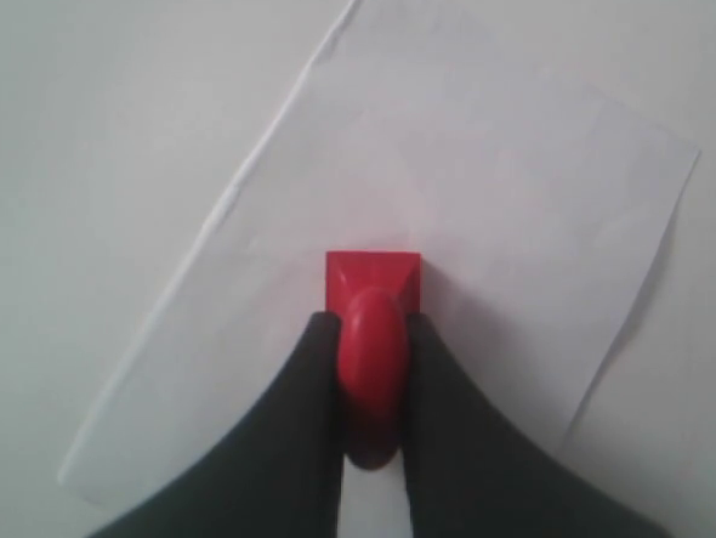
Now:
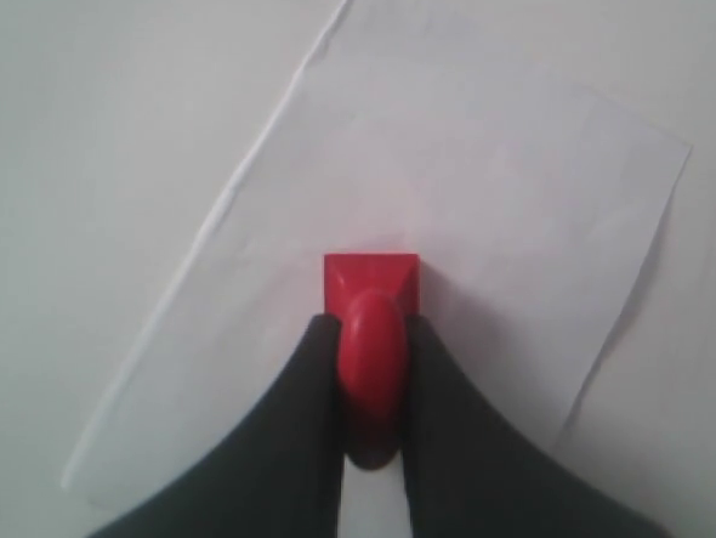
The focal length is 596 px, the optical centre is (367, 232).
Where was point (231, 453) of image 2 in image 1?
on the gripper
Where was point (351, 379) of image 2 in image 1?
moved
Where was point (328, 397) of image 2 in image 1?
on the gripper
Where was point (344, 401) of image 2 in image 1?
on the gripper
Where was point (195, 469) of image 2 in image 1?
on the gripper
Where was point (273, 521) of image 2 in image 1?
on the gripper
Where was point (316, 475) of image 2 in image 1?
on the gripper
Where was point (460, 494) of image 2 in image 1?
on the gripper
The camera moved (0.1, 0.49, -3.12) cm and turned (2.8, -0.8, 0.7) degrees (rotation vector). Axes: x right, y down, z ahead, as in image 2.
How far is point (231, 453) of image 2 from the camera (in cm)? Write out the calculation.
Match in image 1: it moves with the camera, so can't triangulate
Depth ~ 7.8 cm
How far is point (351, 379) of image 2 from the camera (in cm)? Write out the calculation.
Match in image 1: it moved, so can't triangulate
Depth ~ 9.9 cm
